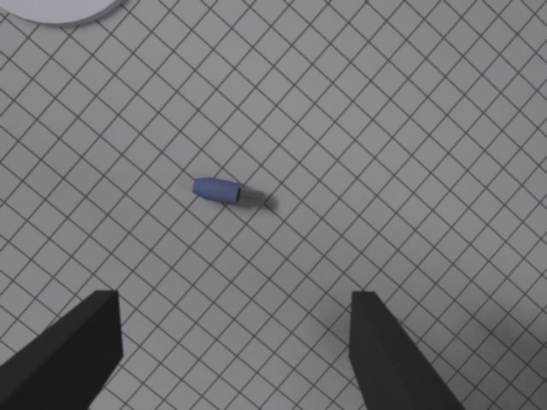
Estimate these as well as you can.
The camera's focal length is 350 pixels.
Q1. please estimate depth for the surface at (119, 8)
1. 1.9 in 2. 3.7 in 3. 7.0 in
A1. 3. 7.0 in

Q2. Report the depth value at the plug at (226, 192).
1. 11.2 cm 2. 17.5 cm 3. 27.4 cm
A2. 2. 17.5 cm

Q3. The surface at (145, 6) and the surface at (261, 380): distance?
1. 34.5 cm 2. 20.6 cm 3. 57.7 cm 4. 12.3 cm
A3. 2. 20.6 cm

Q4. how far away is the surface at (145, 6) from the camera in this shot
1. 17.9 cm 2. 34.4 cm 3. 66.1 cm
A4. 1. 17.9 cm

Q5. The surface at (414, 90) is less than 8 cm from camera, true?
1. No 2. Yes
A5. 1. No

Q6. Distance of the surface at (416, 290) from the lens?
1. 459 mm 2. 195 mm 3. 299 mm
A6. 2. 195 mm

